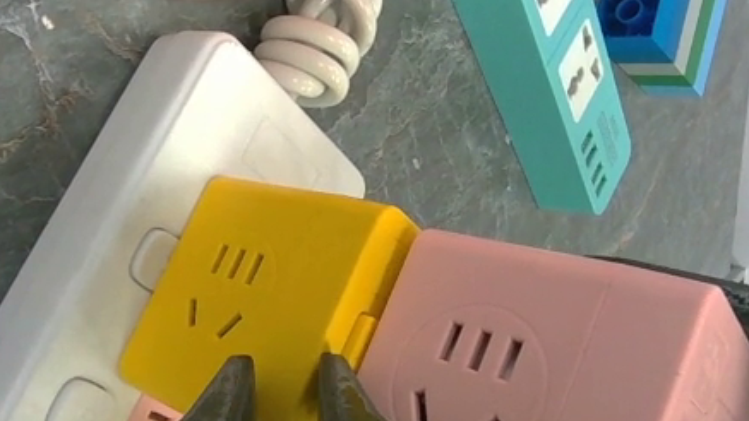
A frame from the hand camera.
### If a flash went off at the camera, which object would its light reach last, the white power strip at (101, 295) or the teal strip at (564, 38)?
the teal strip

### Putting the yellow cube at (273, 286) into the spot the white power strip at (101, 295) currently occupies means moving it which way in the image, left or right?
left

### If the teal strip at (564, 38) and the yellow cube at (273, 286) traded places, would the teal strip at (564, 38) then be on the right or left of the yellow cube at (273, 286) in the photo?
left

### Would pulling the teal strip at (564, 38) to the right bring it closer to the centre of the photo?
no

